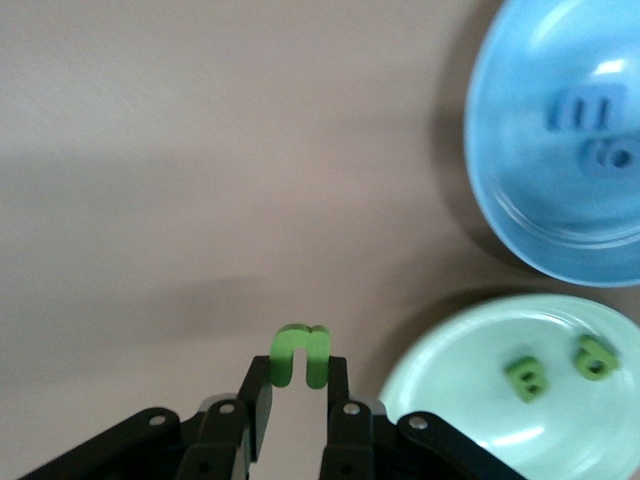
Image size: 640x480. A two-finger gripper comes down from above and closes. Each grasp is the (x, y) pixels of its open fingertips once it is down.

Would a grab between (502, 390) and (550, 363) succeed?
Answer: Yes

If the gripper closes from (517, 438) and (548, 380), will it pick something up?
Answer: No

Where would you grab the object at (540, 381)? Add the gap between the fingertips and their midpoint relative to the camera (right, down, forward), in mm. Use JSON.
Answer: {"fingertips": [[497, 392], [556, 361]], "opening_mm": 46, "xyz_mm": [145, 95, 273]}

